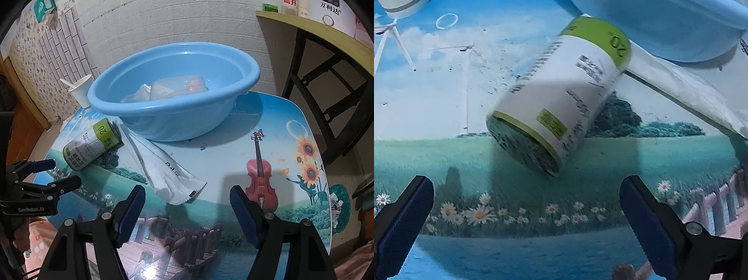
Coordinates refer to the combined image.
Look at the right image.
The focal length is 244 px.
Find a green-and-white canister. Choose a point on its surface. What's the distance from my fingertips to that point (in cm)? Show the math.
Where the fingertips would meet: pixel (526, 173), depth ≈ 13.1 cm
Green-and-white canister: pixel (561, 95), depth ≈ 11.1 cm
Ahead = object depth - fingertip depth = 11.1 - 13.1 = -2.0 cm
Right of the fingertips ≈ 1.6 cm
Down from the fingertips ≈ -4.1 cm
Total distance = sqrt(ahead^2 + right^2 + down^2) = sqrt((-2.0)^2 + 1.6^2 + (-4.1)^2) = 4.8 cm
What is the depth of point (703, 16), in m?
0.108
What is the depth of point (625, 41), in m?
0.136
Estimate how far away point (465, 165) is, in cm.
14.4
